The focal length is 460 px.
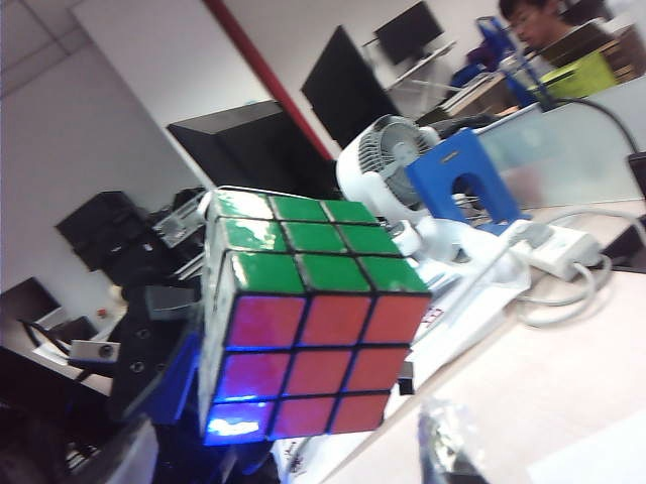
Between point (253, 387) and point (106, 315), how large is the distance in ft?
11.84

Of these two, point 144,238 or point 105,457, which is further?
point 144,238

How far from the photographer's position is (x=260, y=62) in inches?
139.24

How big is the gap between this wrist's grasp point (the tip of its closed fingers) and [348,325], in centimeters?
3.6

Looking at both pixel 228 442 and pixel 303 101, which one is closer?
pixel 228 442

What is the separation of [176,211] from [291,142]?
204.3 centimetres

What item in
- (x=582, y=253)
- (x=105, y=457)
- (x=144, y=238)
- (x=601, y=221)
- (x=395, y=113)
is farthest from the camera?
(x=144, y=238)

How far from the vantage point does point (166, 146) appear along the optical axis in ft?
11.16

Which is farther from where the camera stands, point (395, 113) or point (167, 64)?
point (167, 64)

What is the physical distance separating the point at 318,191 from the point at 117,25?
2780mm

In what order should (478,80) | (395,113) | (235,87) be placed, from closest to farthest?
(395,113) → (235,87) → (478,80)

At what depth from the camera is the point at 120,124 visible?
336.6cm

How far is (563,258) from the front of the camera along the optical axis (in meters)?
0.55

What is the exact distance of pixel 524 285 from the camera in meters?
0.58

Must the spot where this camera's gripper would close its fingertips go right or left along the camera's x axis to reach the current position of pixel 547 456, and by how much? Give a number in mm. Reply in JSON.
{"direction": "right", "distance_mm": 187}

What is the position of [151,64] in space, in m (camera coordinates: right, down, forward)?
(-1.273, -1.271, 3.319)

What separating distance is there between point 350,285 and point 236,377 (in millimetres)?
40

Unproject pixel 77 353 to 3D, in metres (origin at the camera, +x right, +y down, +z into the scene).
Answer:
(-0.120, 0.054, 0.220)

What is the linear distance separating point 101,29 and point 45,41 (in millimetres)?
397

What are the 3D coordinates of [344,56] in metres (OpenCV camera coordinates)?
(0.050, -0.585, 1.465)

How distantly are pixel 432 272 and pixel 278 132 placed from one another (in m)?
0.84

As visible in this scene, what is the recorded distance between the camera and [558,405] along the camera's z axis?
414 mm

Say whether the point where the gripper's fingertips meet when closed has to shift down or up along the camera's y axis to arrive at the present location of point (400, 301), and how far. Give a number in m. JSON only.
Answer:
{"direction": "up", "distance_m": 0.020}

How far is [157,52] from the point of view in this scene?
130.87 inches

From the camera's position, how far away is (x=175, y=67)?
3.34 meters

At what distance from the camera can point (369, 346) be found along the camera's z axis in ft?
0.43

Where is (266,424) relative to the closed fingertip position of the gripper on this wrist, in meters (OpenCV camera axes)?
(-0.010, 0.018, 0.042)
